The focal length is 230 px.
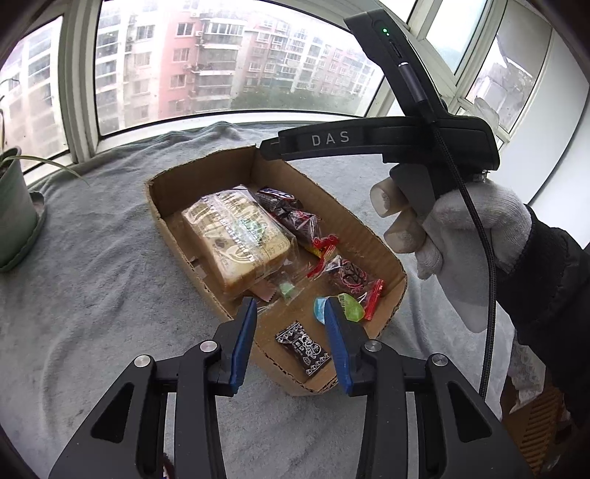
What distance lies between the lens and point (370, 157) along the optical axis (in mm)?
536

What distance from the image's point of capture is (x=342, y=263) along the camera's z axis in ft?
0.753

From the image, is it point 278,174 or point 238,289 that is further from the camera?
point 278,174

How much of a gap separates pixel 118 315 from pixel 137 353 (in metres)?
0.043

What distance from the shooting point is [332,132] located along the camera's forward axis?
10.9cm

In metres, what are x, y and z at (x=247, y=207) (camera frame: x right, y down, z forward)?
(-0.044, -0.038, 0.227)

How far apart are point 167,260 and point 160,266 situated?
0.011m

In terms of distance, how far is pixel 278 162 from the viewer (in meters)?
0.285

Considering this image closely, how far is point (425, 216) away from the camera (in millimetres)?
133

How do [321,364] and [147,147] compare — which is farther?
[147,147]

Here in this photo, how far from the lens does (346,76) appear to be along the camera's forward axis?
530 mm

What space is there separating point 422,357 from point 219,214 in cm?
29.0

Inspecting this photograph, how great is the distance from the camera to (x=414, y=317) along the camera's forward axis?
0.255 meters

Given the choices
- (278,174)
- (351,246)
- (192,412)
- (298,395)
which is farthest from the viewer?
(278,174)

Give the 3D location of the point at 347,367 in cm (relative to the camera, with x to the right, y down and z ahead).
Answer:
(2.0, 4.4, 7.1)

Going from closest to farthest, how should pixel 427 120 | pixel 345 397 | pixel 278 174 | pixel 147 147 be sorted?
pixel 427 120 → pixel 345 397 → pixel 278 174 → pixel 147 147

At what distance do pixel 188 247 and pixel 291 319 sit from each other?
5.21 inches

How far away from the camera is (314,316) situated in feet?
0.722

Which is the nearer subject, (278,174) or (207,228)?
(207,228)

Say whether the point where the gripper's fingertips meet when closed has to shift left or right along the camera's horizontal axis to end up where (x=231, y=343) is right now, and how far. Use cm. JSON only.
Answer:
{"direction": "left", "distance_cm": 2.3}

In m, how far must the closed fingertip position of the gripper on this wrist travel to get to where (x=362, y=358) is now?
0.064

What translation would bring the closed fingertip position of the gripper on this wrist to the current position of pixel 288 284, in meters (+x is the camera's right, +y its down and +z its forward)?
(-0.002, 0.005, 0.092)

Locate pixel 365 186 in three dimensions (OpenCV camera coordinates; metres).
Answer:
(0.150, -0.117, 0.427)

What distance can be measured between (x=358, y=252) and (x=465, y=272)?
0.476 ft

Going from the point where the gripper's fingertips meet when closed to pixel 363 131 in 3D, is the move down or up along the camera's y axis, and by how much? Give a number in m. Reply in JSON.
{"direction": "up", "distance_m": 0.093}

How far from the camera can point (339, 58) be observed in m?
0.461

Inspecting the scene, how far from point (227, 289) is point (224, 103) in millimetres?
430
